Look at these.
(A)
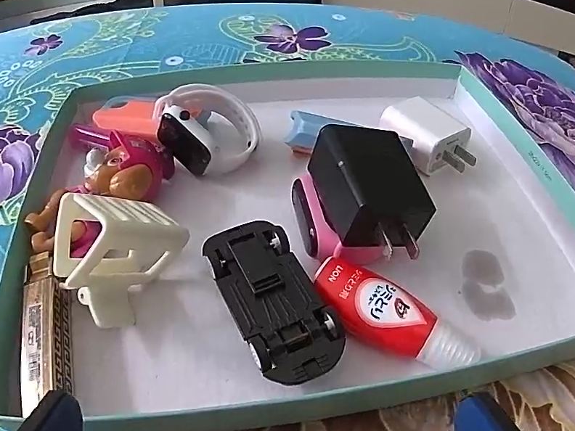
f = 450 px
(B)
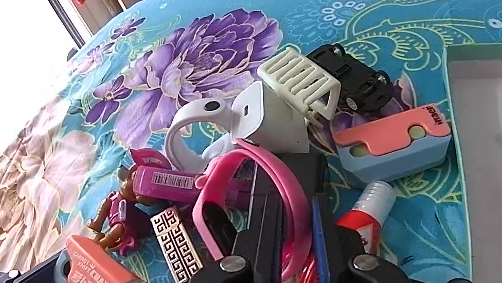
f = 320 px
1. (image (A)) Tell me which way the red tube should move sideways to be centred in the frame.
left
